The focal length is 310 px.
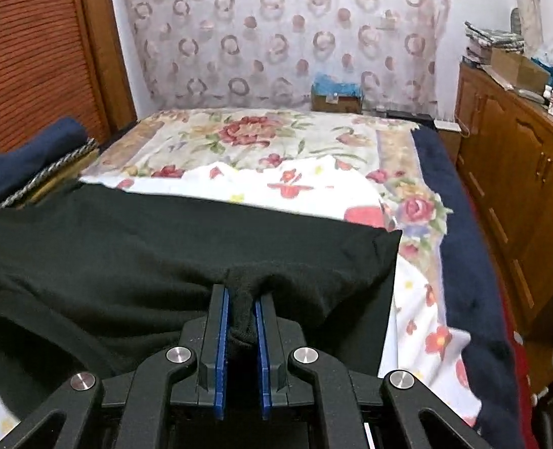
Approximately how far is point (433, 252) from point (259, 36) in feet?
5.521

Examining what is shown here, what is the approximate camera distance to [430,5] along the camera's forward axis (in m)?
1.355

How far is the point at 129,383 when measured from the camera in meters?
0.063

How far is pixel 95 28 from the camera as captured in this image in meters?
1.030

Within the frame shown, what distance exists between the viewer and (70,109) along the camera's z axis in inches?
40.44

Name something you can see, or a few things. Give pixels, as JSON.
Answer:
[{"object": "black garment", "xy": [141, 255]}]

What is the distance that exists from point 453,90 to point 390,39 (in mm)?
517

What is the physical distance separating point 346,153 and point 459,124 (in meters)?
1.196

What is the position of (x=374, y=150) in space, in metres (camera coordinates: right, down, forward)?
(0.346, -0.255, 1.058)

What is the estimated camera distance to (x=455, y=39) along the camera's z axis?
145.4cm

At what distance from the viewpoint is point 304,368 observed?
0.070m

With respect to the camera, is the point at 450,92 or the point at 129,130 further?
the point at 450,92

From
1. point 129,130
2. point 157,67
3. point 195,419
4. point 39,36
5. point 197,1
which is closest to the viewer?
point 195,419

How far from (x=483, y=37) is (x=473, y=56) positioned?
0.181 m

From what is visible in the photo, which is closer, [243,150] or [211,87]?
[243,150]

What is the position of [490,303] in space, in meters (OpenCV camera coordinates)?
(0.415, 0.151, 0.495)

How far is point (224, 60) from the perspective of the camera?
1842 millimetres

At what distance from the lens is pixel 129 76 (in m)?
1.949
